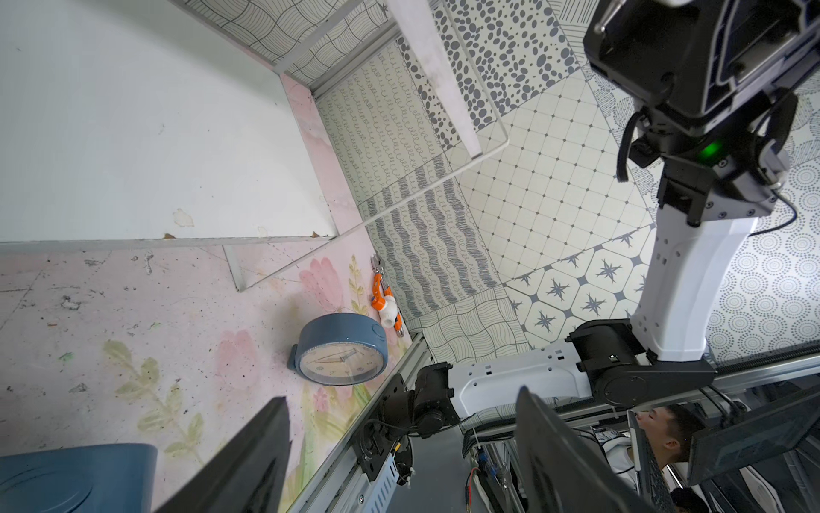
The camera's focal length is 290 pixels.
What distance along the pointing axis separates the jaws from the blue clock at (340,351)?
Close to 0.212 m.
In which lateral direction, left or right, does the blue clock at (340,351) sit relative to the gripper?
Left for the blue clock at (340,351).
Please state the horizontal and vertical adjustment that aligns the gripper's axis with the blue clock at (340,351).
It's 0.082 m left and 0.188 m down in the gripper's frame.
